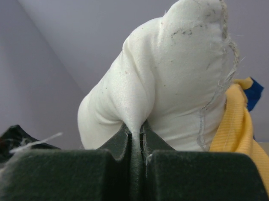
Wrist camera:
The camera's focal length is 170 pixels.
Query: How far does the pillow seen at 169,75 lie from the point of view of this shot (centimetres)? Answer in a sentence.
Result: The z-distance from the camera to the pillow seen at 169,75 is 13.2 cm.
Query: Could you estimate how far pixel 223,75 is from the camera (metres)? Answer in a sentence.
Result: The depth of pixel 223,75 is 0.136 m.
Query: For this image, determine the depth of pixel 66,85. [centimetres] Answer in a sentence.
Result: Pixel 66,85 sits 84.4 cm from the camera.
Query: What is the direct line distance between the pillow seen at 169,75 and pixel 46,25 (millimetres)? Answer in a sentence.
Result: The direct distance between the pillow seen at 169,75 and pixel 46,25 works out to 790 mm.
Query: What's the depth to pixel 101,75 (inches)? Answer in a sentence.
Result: The depth of pixel 101,75 is 30.5 in.
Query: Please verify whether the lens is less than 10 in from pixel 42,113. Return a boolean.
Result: false
